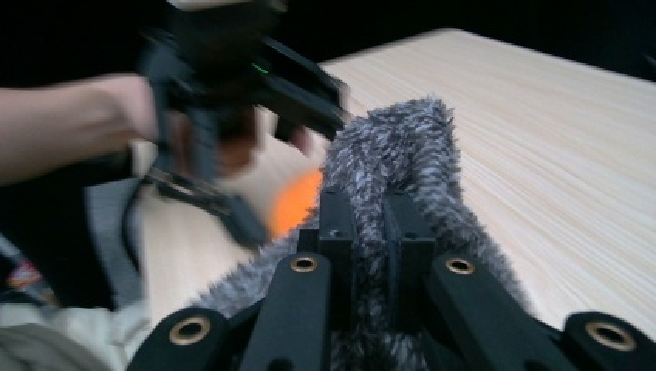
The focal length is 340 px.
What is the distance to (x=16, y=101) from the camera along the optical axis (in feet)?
0.88

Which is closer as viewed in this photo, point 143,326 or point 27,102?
point 27,102

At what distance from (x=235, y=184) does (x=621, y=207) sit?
34.2cm

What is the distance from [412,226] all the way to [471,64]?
0.53 metres

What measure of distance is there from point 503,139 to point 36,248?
546 mm

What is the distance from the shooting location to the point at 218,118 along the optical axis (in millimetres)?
191

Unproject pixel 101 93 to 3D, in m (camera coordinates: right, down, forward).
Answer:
(-0.184, -0.074, 0.271)

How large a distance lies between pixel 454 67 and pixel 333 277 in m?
0.53

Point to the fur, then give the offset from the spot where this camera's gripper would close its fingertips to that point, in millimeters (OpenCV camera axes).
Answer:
(370, 224), offset (2, 4, -24)

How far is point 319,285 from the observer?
6.2 cm

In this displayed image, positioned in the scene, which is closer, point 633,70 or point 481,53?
point 481,53

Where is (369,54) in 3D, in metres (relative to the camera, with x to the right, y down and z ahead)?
(0.074, -0.234, 0.603)

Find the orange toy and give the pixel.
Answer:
[299, 203]

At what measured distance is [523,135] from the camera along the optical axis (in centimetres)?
36.2

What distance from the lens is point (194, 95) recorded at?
170mm

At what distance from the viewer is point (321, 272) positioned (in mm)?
65

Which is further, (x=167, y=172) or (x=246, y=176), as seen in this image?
(x=246, y=176)

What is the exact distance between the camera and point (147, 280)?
26.5cm

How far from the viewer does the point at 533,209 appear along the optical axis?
278 mm
